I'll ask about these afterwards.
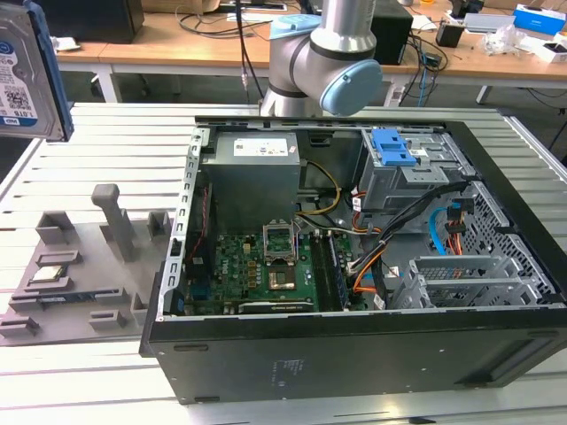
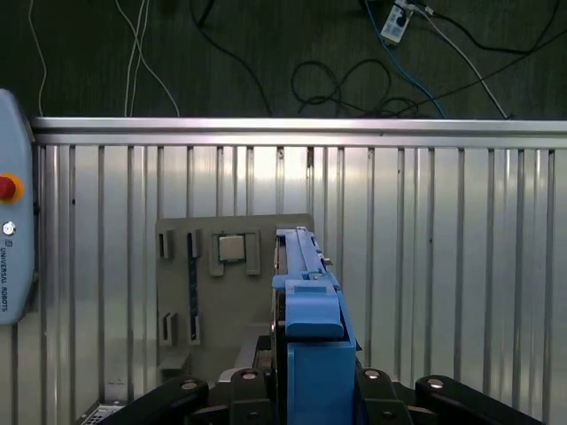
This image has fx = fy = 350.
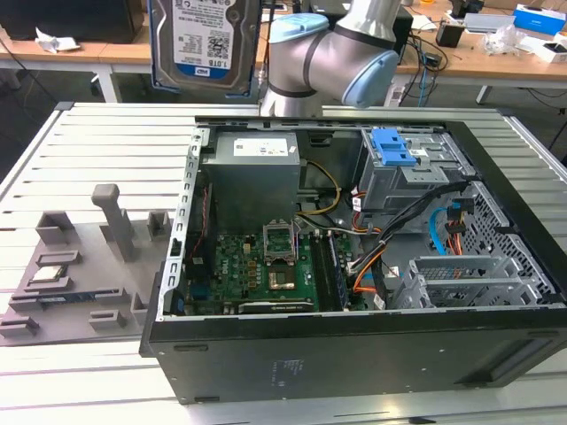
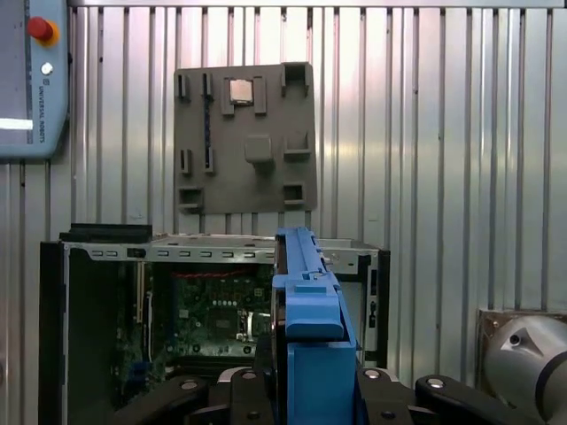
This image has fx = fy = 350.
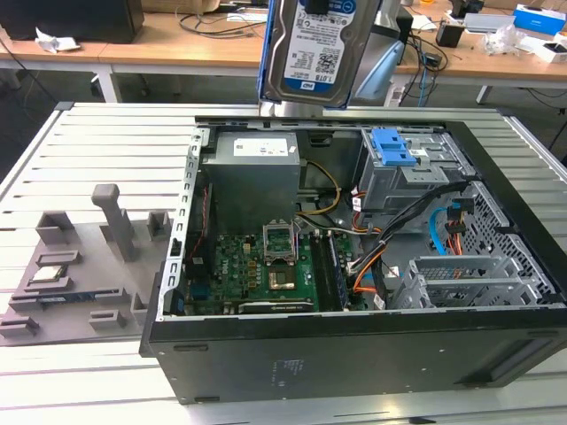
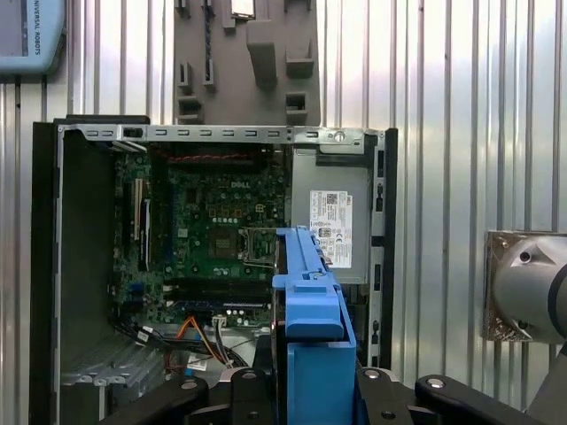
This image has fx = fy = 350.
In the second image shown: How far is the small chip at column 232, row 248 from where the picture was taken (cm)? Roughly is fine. 45
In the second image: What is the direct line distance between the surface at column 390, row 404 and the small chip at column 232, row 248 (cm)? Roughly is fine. 37
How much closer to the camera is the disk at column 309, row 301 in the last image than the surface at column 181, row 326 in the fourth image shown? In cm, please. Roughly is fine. 40
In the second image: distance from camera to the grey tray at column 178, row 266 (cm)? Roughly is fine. 46
